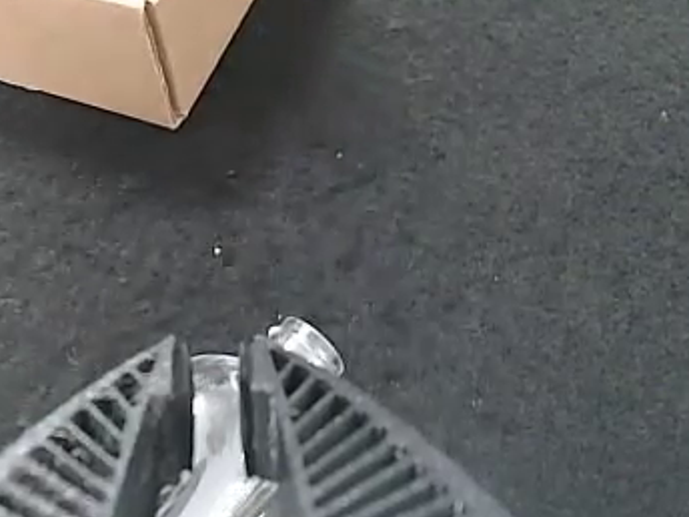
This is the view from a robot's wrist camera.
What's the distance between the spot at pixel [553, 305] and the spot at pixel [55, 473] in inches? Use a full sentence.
The direct distance between the spot at pixel [553, 305] and the spot at pixel [55, 473] works out to 5.7 inches.
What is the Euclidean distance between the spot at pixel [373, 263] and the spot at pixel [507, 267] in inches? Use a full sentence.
The distance separating the spot at pixel [373, 263] and the spot at pixel [507, 267] is roughly 1.3 inches.
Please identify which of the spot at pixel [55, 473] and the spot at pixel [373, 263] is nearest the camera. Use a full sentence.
Weighing the spot at pixel [55, 473] against the spot at pixel [373, 263] for camera distance, the nearer is the spot at pixel [55, 473].
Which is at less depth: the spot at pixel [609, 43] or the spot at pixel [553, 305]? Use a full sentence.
Of the spot at pixel [609, 43] and the spot at pixel [553, 305], the camera is closer to the spot at pixel [553, 305].
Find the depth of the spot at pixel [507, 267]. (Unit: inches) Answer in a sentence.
The camera's distance to the spot at pixel [507, 267] comes out to 9.0 inches.
